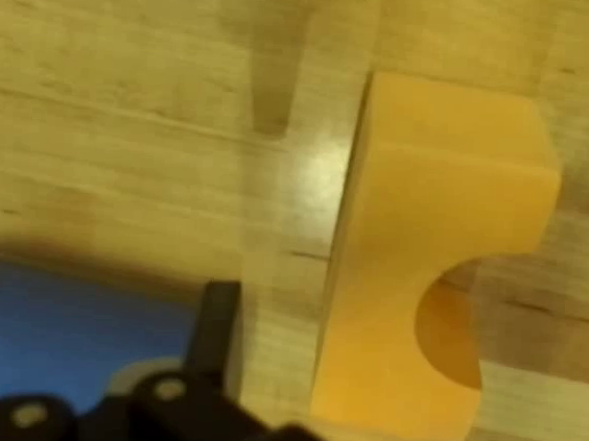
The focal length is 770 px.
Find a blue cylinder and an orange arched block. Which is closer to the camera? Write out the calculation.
Blue cylinder: at (26, 332), depth ≈ 18.4 cm
Orange arched block: at (453, 165), depth ≈ 14.1 cm
Comparison: 14.1 < 18.4
Closer: orange arched block
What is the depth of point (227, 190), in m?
0.196
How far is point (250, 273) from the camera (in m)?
0.210
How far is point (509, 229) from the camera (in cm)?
14.7
